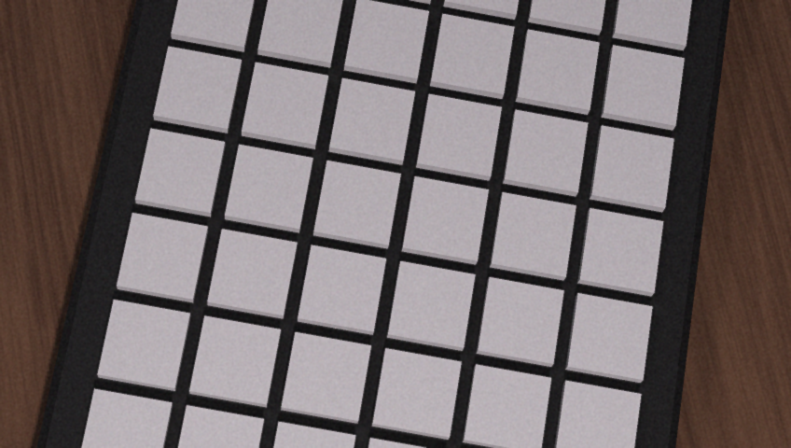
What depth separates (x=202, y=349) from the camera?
0.386m

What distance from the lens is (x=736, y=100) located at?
42.9 centimetres

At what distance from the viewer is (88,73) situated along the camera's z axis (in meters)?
0.419

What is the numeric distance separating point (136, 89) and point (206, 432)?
7.7 cm

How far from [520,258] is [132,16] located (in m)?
0.100

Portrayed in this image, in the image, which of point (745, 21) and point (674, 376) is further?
point (745, 21)

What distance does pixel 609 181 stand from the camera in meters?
0.403

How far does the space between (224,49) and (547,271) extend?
85mm

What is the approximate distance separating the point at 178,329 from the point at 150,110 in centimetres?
4.9

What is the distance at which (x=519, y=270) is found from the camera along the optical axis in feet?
1.302

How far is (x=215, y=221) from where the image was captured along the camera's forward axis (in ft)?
1.301

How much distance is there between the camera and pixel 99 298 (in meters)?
0.390

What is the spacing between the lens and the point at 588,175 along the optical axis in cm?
40.6

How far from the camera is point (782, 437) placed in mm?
407

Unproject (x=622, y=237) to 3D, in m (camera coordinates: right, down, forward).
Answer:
(0.048, 0.003, 0.399)

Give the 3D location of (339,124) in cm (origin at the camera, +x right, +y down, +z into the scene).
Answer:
(-1.2, -2.1, 40.2)

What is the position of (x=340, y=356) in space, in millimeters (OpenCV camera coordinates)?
(-11, 27, 387)

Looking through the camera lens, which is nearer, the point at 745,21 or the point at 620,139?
the point at 620,139

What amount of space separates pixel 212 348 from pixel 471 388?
5.4 centimetres

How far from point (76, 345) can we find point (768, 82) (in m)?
0.168
